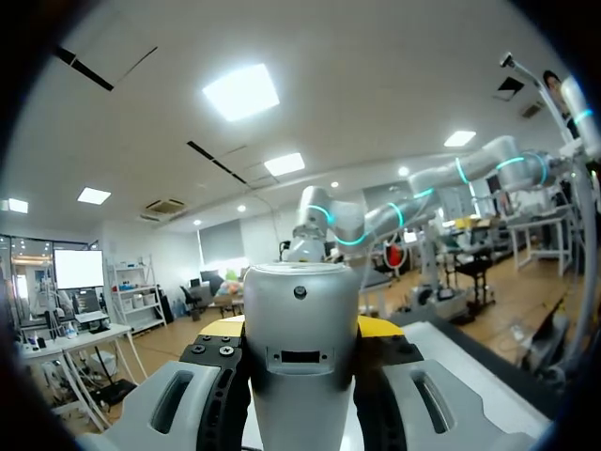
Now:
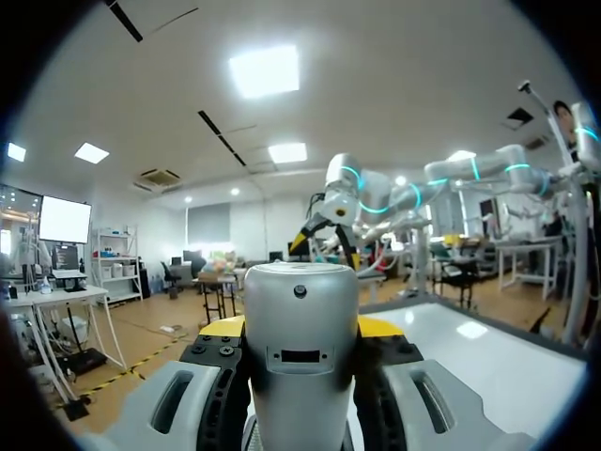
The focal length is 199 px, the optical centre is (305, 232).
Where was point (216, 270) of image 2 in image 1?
[230, 292]
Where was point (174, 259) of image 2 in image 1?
[192, 281]
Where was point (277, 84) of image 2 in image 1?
[256, 102]
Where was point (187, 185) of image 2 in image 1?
[193, 210]
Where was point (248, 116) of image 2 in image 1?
[236, 138]
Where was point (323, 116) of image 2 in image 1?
[310, 123]
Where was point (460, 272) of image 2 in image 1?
[473, 258]
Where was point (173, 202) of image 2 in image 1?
[182, 227]
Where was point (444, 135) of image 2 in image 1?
[438, 119]
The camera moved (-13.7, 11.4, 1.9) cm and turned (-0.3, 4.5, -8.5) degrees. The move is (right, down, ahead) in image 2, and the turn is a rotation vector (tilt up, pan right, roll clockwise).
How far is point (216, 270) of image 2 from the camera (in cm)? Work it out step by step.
In image 1: (230, 292)
Lens distortion: too large to triangulate
Depth by eye ~ 198.0 cm
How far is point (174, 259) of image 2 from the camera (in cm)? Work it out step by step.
In image 1: (192, 281)
Lens distortion: too large to triangulate
Depth by eye ~ 471.0 cm
